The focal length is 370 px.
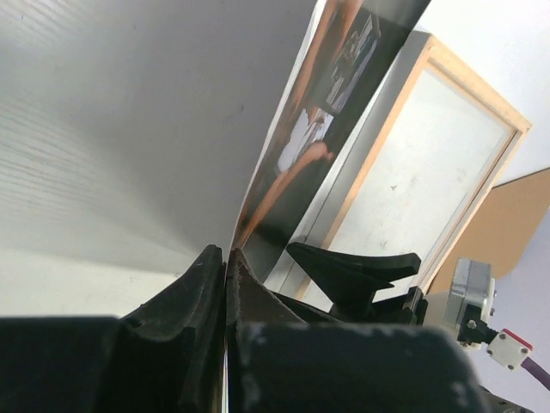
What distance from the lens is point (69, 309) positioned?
0.271 meters

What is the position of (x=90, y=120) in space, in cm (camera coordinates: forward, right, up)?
(21.6, -11.2, 5.2)

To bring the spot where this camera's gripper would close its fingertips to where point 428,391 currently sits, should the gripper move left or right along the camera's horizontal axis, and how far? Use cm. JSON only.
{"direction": "right", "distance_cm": 3.2}

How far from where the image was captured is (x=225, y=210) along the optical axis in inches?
12.52

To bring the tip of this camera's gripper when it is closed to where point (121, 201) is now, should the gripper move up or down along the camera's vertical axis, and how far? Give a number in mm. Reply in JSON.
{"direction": "up", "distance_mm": 22}

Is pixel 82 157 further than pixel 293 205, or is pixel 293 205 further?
pixel 293 205

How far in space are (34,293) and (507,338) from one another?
328 millimetres

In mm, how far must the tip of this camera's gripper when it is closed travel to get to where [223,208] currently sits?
169

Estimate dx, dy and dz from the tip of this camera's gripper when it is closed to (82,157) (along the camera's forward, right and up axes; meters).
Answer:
(0.075, -0.101, 0.050)

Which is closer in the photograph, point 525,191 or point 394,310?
point 394,310

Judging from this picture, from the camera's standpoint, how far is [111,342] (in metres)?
0.035

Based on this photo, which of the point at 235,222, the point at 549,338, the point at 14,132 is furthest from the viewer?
the point at 549,338

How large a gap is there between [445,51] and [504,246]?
24.86 inches

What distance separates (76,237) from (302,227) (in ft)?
0.732

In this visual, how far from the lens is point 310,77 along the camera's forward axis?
304 mm

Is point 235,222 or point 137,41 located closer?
point 137,41

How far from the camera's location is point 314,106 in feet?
1.059

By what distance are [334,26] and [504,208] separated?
595mm

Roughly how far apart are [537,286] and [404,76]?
2.764 feet

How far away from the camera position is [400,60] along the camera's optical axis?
358 millimetres

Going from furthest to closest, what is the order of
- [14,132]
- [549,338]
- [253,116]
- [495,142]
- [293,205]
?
[549,338]
[495,142]
[293,205]
[253,116]
[14,132]

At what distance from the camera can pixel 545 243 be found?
0.967 meters

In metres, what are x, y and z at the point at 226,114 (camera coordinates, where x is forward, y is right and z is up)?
(0.273, -0.037, 0.067)

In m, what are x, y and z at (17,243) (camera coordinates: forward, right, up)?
(0.223, -0.166, -0.023)

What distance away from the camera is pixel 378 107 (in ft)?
1.209

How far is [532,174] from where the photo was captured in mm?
732

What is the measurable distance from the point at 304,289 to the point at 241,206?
14.3 cm
